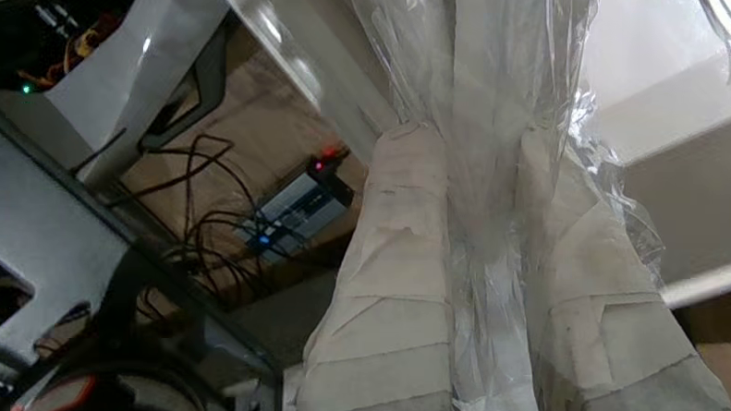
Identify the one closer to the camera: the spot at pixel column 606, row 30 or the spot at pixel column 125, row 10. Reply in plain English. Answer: The spot at pixel column 606, row 30 is nearer.
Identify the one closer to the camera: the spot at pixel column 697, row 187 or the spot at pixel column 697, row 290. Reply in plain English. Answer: The spot at pixel column 697, row 290 is nearer.
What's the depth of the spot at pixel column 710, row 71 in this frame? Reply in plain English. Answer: 41.0 centimeters.
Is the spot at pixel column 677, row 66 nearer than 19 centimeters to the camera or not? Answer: no
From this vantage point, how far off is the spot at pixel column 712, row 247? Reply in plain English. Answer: 38.1 centimeters from the camera.
